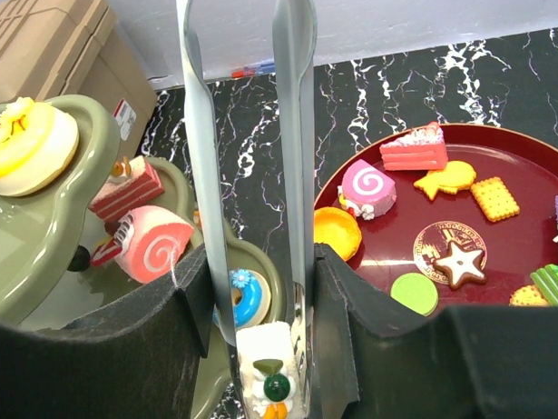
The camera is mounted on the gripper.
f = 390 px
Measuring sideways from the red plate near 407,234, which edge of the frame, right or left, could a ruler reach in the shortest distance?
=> right
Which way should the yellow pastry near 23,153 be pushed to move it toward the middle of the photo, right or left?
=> right
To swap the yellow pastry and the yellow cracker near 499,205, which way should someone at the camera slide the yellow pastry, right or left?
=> right
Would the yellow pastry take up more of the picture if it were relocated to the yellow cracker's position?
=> no
